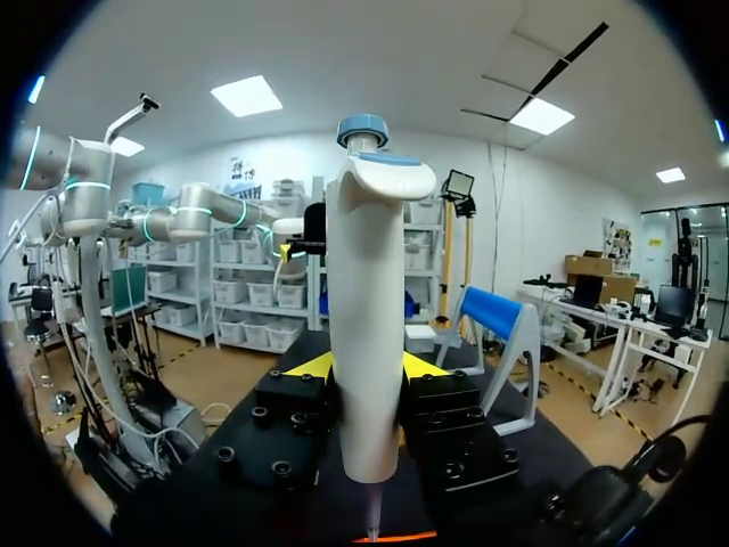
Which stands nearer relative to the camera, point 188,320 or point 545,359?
point 545,359

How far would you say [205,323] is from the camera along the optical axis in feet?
7.60

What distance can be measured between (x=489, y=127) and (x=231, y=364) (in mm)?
3788

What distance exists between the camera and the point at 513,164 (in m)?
2.59

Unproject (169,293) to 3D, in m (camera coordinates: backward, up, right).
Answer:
(-2.295, -0.343, -2.594)

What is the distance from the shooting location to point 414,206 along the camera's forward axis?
2.11 metres

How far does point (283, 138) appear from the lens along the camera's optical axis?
2605 millimetres

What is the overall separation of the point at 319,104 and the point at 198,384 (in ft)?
9.47

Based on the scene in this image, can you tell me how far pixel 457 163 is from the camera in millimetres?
2597

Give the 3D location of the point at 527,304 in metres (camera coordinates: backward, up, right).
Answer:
(-0.335, -0.063, 0.264)

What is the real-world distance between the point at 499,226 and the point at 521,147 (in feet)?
4.05

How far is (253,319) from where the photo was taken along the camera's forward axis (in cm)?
240.0

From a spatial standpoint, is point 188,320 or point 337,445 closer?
point 337,445

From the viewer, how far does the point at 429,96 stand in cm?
183.9

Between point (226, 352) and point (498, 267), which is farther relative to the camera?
point (498, 267)

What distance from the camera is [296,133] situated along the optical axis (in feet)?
8.53

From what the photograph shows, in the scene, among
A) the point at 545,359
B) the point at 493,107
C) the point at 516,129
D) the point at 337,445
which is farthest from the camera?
the point at 516,129

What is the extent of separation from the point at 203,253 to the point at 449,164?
121.88 inches

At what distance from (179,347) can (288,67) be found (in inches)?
120.88

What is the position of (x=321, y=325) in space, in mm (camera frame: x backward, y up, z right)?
(-2260, -566, -465)

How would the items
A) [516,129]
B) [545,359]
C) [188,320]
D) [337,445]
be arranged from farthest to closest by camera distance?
1. [188,320]
2. [516,129]
3. [545,359]
4. [337,445]

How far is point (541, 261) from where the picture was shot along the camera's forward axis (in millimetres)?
2625

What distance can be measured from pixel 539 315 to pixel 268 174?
3864 mm
